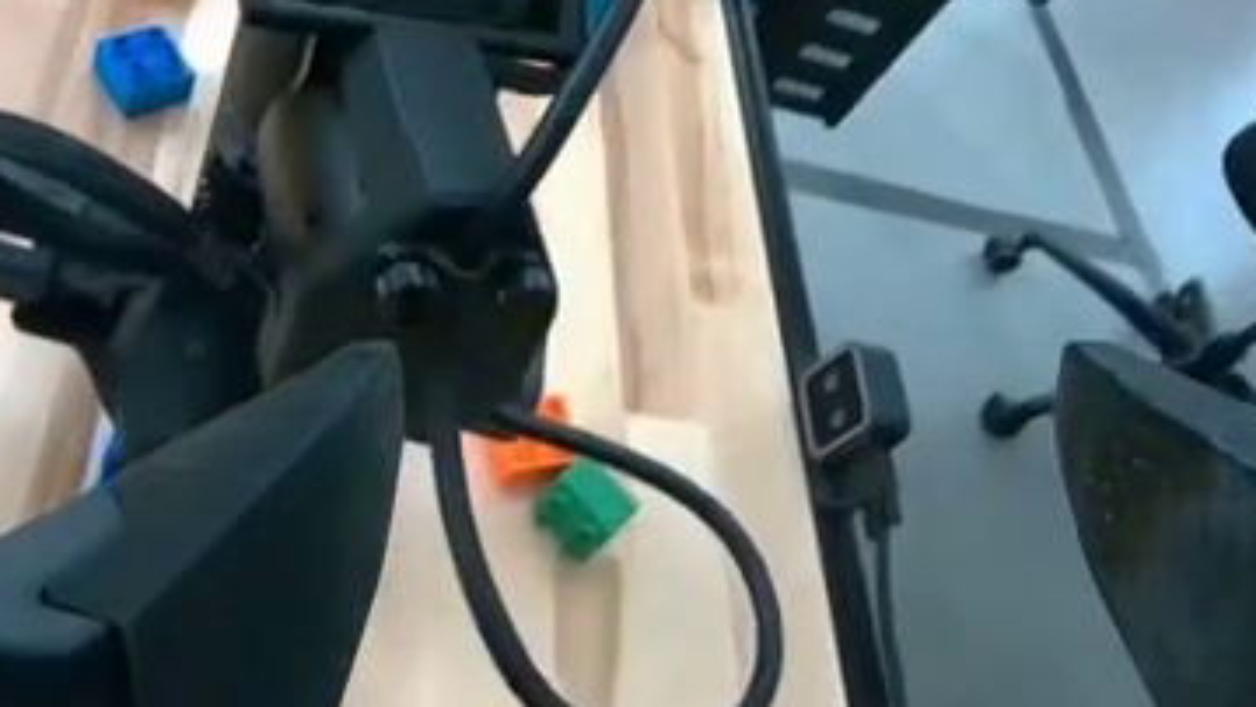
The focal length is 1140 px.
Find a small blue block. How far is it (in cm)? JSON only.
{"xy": [145, 71], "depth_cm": 49.9}
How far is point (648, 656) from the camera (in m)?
0.46
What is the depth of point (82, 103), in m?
0.50
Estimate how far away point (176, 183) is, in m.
0.50
